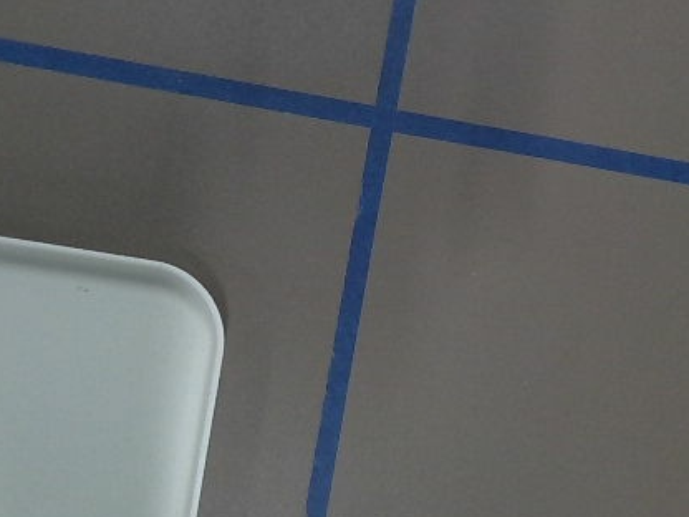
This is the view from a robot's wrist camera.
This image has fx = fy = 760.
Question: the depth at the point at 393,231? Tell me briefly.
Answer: Looking through the camera, the point at 393,231 is about 0.353 m away.

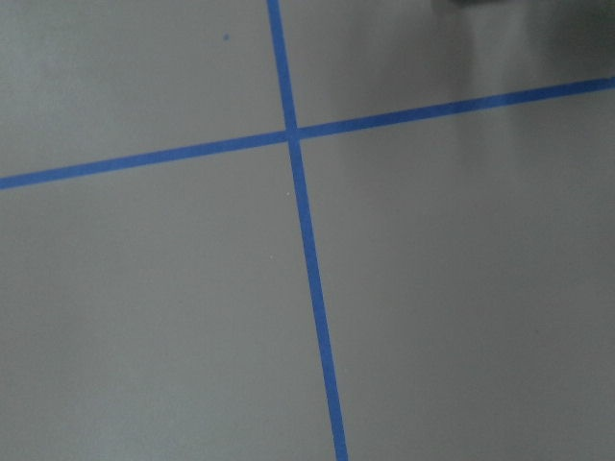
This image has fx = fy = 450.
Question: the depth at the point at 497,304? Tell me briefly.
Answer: Looking through the camera, the point at 497,304 is about 0.377 m away.

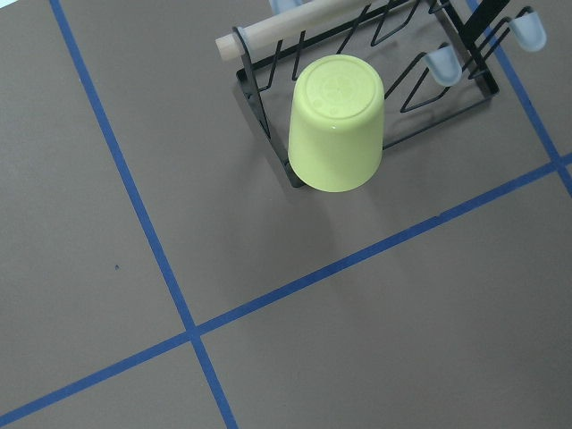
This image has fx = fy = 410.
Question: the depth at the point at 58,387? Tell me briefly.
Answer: Looking through the camera, the point at 58,387 is about 0.409 m away.

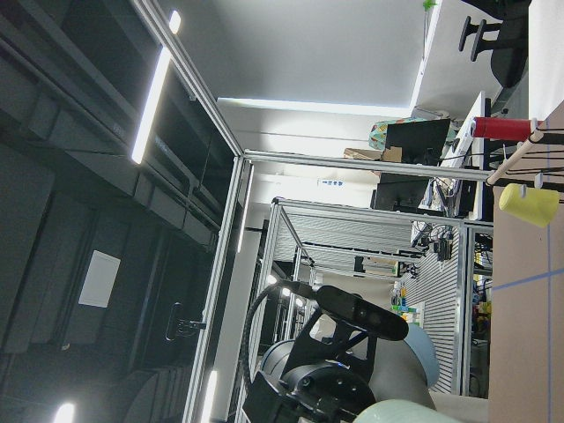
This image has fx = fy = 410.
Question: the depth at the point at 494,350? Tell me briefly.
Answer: Looking through the camera, the point at 494,350 is about 1.225 m away.

